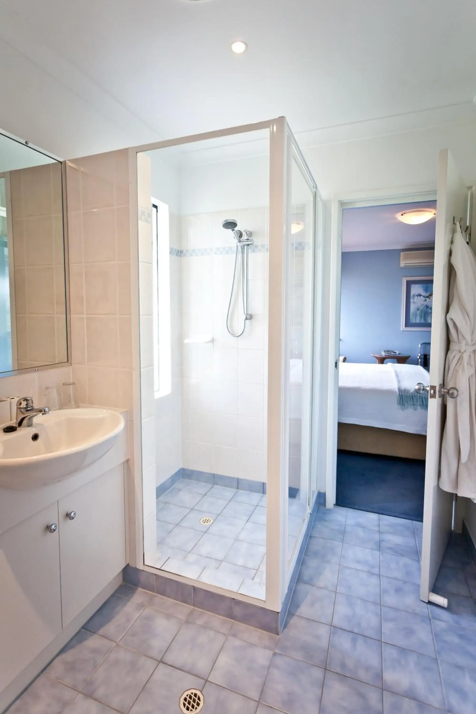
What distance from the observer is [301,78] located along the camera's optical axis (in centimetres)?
184

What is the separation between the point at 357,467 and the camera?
3.29 m

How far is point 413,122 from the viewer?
2.19 m

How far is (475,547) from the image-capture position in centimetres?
208

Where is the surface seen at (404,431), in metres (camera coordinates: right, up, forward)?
(1.47, -0.66, 3.24)

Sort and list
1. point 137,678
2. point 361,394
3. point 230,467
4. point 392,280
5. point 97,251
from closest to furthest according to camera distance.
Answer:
point 137,678 < point 97,251 < point 230,467 < point 361,394 < point 392,280

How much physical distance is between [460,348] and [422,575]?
1108mm

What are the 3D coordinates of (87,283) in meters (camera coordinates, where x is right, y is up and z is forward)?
(-0.74, 0.36, 1.80)

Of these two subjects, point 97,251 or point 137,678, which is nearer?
point 137,678

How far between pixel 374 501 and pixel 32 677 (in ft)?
7.33

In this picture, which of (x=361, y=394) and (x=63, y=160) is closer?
(x=63, y=160)

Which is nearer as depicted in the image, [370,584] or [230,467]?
[370,584]

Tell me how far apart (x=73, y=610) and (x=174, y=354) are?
165cm

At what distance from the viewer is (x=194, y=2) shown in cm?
138

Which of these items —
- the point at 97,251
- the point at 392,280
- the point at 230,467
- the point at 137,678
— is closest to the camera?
the point at 137,678

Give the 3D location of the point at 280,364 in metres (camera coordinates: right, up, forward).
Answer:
(0.17, -0.03, 1.50)

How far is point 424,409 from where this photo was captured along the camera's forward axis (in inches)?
125

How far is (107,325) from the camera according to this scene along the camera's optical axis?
1.78 metres

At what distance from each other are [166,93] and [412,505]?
308 centimetres

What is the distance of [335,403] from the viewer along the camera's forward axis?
262cm

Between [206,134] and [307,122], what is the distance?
1026mm

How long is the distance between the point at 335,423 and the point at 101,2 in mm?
2536

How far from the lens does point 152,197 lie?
244cm
